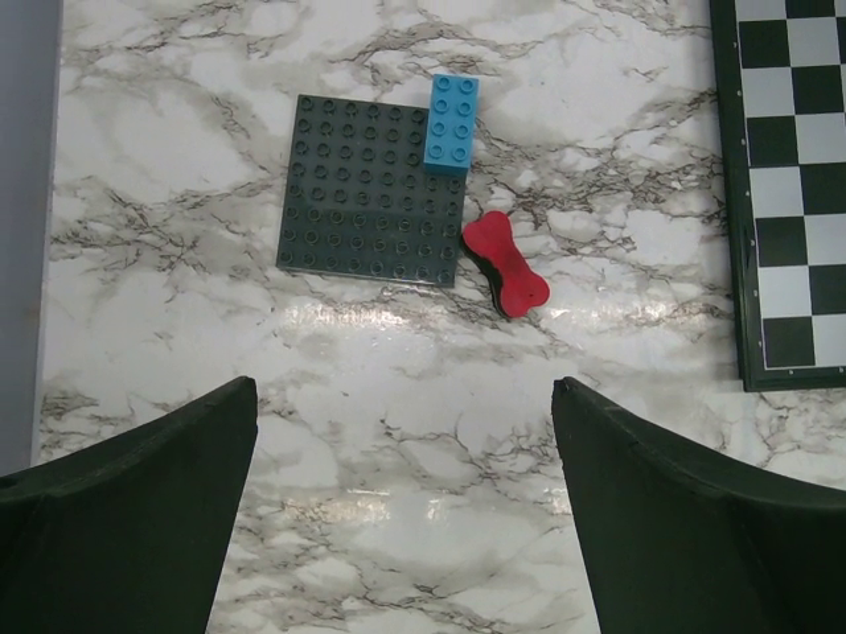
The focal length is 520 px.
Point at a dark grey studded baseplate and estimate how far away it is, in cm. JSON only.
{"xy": [365, 214], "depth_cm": 37.0}
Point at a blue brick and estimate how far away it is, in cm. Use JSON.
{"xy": [451, 108], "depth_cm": 35.4}
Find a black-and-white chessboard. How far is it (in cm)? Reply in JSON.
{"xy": [780, 49], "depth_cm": 36.7}
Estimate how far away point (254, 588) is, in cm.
36.6
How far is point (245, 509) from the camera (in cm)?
36.8
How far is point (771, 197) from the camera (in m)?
0.362
